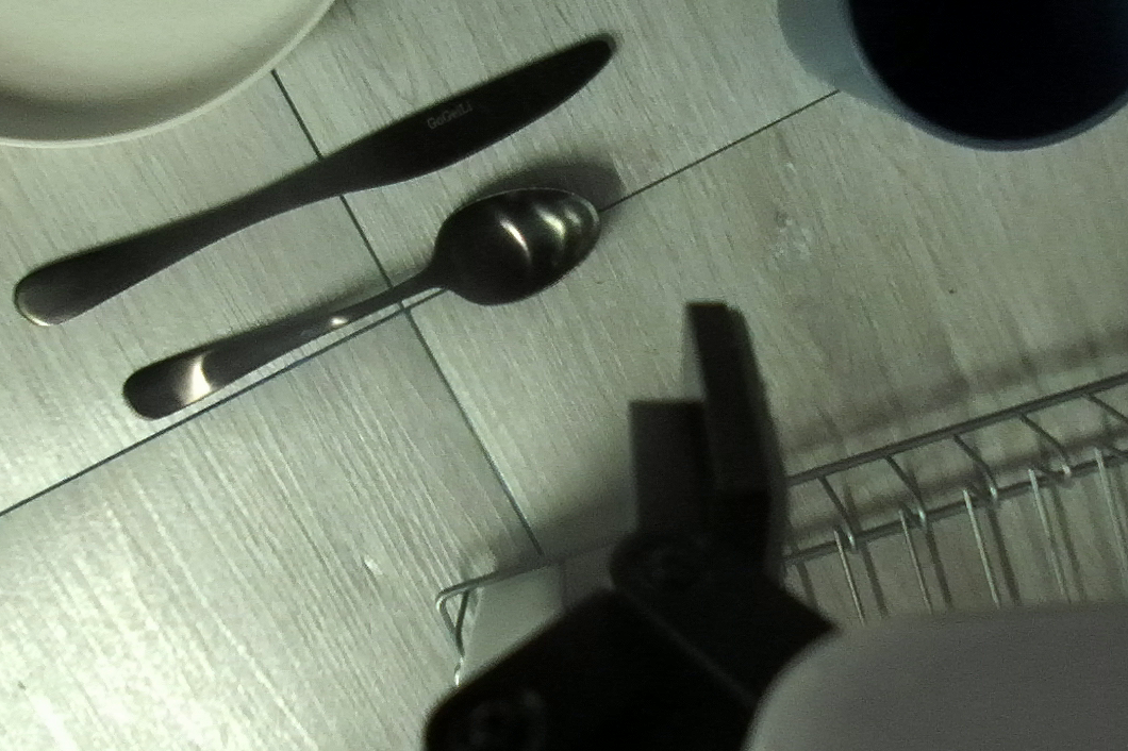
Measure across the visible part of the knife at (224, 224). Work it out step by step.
Real span ≈ 23.8 cm
Endpoints: (20, 310), (603, 66)
Span in the image = √((603 − 20)² + (310 − 66)²) = 632 px
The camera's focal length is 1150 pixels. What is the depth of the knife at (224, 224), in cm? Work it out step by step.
Distance from the camera = focal length × real span ÷ span in the image = 1150 × 23.8 ÷ 632 = 43.3 cm
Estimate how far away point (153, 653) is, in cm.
46.5
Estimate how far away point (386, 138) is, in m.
0.42
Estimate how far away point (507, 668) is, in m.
0.10
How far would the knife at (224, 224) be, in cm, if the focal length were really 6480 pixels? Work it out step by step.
Distance from the camera = focal length × real span ÷ span in the image = 6480 × 23.8 ÷ 632 = 244.0 cm
